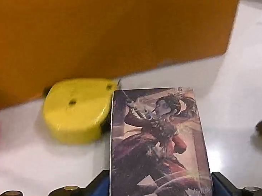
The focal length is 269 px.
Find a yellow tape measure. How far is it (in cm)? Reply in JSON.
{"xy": [77, 110], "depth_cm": 16.5}
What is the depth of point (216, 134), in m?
0.18
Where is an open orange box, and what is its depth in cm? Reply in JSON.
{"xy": [63, 18], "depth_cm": 15.2}
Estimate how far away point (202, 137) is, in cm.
14.4
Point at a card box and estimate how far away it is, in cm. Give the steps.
Location: (159, 150)
Edges: (109, 155), (206, 154)
Apparent size = √((206 − 109)² + (155 − 154)²) = 97 px
Real size ≈ 5.0 cm
Distance = focal length × real size / apparent size = 269 × 5.0 / 97 = 13.9 cm
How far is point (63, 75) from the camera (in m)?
0.18
